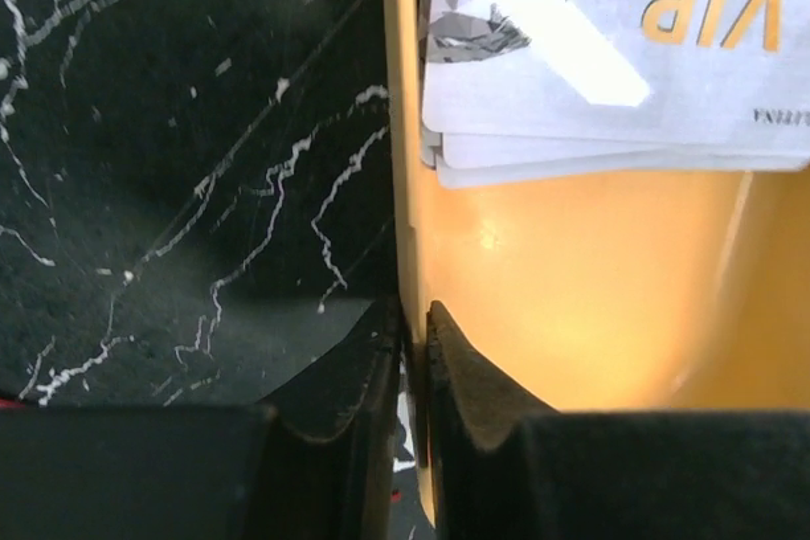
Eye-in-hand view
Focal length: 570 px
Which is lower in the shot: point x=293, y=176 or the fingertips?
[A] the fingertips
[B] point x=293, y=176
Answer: [A] the fingertips
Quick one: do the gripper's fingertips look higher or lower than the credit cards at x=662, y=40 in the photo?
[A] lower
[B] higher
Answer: [A] lower
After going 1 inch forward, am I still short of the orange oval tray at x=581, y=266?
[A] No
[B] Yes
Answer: [A] No
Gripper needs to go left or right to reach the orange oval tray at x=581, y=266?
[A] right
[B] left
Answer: [A] right
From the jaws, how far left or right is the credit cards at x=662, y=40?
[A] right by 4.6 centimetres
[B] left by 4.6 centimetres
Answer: [A] right by 4.6 centimetres
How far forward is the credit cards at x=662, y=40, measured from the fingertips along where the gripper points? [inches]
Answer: 0.5 inches.
